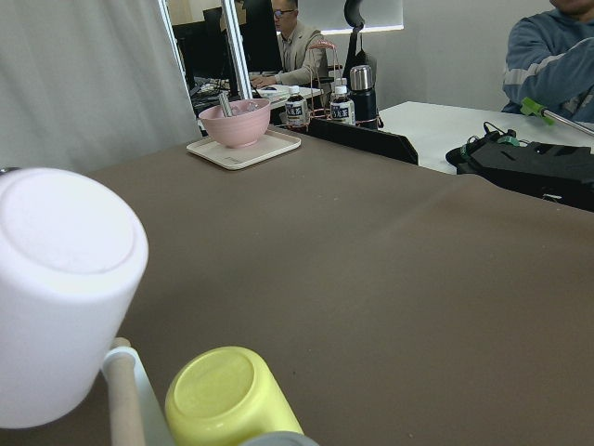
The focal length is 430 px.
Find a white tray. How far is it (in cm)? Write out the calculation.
Position in the image: (273, 143)
Edge pixels: (198, 156), (300, 144)
Span in pixels = √((300 − 198)² + (156 − 144)²) = 103 px
Actual span ≈ 27.4 cm
Distance = focal length × actual span / span in pixels = 430 × 27.4 / 103 = 114.4 cm
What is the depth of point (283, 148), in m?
1.080
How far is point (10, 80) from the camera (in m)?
1.488
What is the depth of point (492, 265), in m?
0.542
